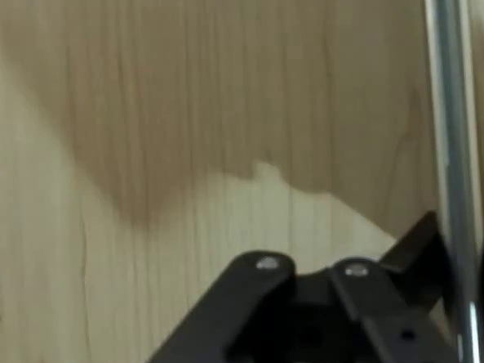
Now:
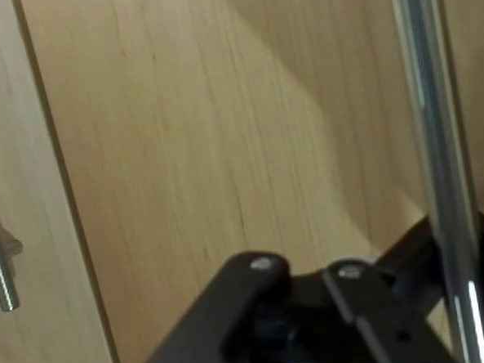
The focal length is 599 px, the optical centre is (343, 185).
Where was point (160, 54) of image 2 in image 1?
out of view
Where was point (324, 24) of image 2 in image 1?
[129, 63]
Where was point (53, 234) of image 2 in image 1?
out of view
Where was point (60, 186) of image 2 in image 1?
out of view
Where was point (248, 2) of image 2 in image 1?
[30, 21]
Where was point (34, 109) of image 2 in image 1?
out of view
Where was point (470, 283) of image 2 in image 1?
moved
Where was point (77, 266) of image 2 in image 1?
out of view
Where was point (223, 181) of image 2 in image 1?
out of view
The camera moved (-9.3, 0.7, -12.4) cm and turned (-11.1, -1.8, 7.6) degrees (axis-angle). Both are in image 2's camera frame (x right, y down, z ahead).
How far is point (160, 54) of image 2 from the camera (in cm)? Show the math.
Match in image 1: out of view, so can't triangulate
Estimated depth ≈ 41.2 cm
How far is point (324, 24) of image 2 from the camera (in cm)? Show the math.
Match in image 1: (129, 63)
Lens distortion: small
Corrected for the turn = (129, 63) rotated by (11.1, 1.8, -7.6) degrees = (116, -32)
Parallax in x = 116 - 324 = -208 px
Pixels from centre = 116 - 343 = -227 px
Depth = (focal length · move right - pixels from centre · move ahead) / parallax = (599 · (-9.3) - (-227) · (-12.4)) / (-208) = (-5570.7 - 2814.8) / (-208) = -8385.5 / (-208) = 40.3 cm
